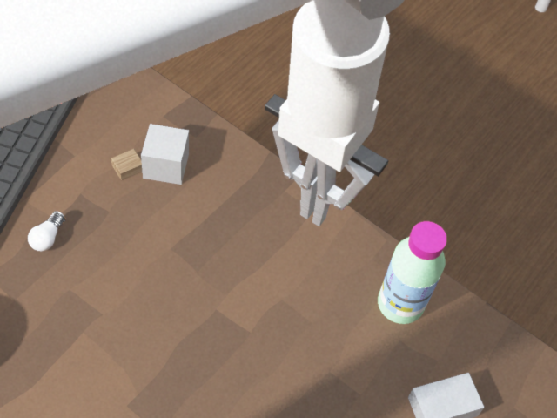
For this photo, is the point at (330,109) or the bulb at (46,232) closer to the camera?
point at (330,109)
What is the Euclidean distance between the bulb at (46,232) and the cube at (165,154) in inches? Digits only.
5.3
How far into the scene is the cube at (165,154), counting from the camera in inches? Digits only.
34.9
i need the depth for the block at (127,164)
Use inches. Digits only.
35.8
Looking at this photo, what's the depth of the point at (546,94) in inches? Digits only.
81.8
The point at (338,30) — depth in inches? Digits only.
19.3
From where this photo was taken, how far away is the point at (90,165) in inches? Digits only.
36.2
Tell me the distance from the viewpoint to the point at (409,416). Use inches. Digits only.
31.6
